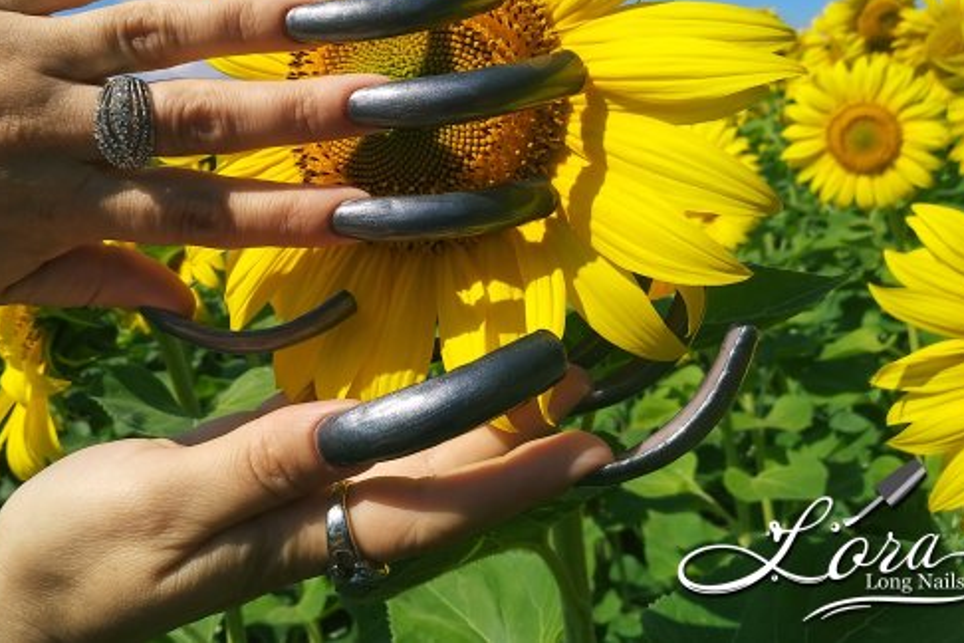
viewer distance to the ring on finger located at x=346, y=550: 45.5 centimetres
the ring on finger located at x=346, y=550 span: 2.8 centimetres
